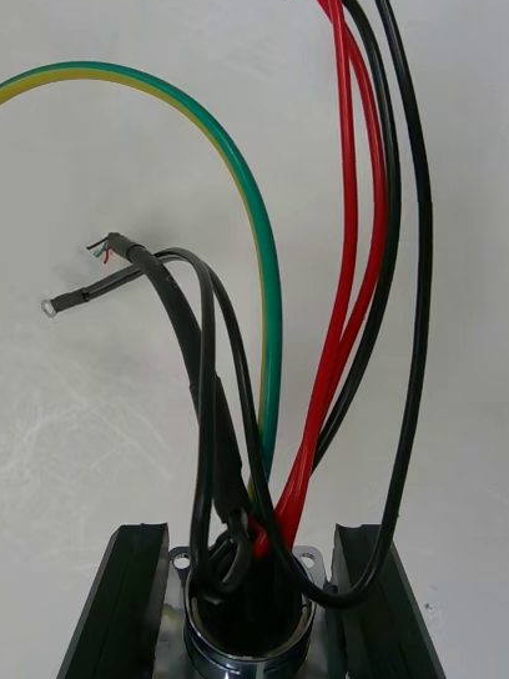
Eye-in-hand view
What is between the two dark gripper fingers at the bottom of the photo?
A round metal connector with wires
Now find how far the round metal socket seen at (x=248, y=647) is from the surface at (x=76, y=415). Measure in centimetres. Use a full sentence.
The distance separating the surface at (x=76, y=415) and the round metal socket seen at (x=248, y=647) is roughly 13.2 centimeters.
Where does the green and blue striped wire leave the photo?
It's green and yellow, and leaves at the left edge.
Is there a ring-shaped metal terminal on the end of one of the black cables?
Yes, one black cable ends in a small metal ring terminal.
